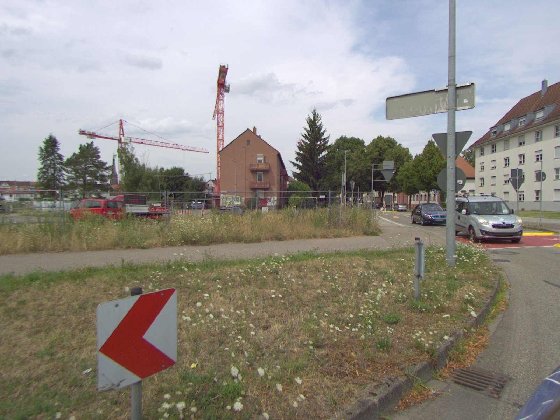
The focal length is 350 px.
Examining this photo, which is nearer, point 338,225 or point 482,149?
point 338,225

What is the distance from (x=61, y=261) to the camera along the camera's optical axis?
9175 mm

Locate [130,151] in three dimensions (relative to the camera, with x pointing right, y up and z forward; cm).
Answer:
(-3001, 1141, 6956)

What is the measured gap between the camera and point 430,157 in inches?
2192

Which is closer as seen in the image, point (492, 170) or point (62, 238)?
point (62, 238)

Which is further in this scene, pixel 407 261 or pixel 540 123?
pixel 540 123

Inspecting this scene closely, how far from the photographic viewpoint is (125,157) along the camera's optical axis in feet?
214

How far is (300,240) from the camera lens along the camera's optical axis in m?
13.6

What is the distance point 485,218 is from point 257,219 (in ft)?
29.7

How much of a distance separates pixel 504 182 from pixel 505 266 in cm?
5820

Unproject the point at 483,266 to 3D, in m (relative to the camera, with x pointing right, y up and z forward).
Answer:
(4.41, -1.17, 7.56)

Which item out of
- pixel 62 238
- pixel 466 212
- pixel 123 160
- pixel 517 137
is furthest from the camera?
pixel 123 160

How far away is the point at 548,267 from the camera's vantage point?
840 cm

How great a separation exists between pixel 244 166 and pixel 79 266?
159ft

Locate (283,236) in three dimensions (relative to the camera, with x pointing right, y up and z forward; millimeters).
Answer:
(127, -1010, 13833)

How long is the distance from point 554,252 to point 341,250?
21.3 feet

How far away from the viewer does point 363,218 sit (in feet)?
55.6

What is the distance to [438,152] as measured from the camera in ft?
180

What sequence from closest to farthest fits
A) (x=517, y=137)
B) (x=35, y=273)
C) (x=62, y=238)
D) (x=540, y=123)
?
(x=35, y=273) → (x=62, y=238) → (x=540, y=123) → (x=517, y=137)

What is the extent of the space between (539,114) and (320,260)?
5578 cm

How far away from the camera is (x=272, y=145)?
2205 inches

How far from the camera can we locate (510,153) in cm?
5547

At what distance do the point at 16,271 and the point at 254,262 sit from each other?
18.0 ft
